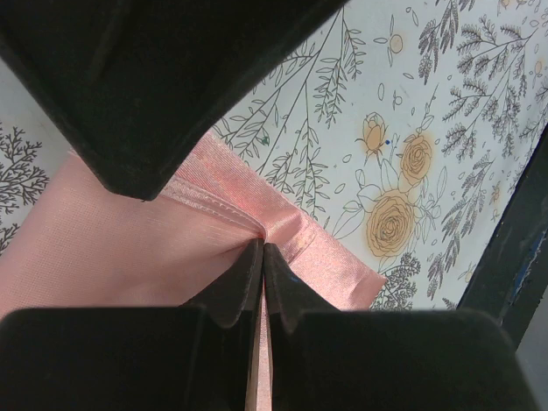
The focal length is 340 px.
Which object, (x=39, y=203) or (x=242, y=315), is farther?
(x=39, y=203)

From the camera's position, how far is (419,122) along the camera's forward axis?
0.198 metres

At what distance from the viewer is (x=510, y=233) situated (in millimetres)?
278

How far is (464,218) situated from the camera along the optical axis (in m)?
0.240

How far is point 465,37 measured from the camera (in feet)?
0.672

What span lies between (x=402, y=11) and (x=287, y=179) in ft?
0.349

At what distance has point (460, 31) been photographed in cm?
20.1

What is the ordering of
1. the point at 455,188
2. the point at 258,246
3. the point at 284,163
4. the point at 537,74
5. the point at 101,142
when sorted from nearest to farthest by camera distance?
the point at 101,142, the point at 258,246, the point at 284,163, the point at 455,188, the point at 537,74

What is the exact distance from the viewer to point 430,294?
0.236 meters

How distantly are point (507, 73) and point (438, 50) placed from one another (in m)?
0.076

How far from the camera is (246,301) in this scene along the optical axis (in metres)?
0.083

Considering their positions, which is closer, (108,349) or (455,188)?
(108,349)

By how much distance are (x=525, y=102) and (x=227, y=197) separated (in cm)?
24.4

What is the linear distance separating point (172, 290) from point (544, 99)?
0.303 metres

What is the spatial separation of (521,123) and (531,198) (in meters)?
0.070

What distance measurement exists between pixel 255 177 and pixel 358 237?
0.077m

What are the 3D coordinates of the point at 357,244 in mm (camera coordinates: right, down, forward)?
(46, 22, 191)

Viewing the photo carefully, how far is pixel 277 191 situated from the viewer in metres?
0.149

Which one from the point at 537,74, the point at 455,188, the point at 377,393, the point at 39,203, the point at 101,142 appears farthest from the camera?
the point at 537,74

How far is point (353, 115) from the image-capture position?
17.2 cm

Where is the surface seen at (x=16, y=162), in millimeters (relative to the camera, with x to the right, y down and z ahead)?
(-82, -14, 106)

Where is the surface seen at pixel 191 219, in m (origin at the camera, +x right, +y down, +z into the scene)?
(-0.031, 0.005, 0.129)

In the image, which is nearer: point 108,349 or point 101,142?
point 108,349
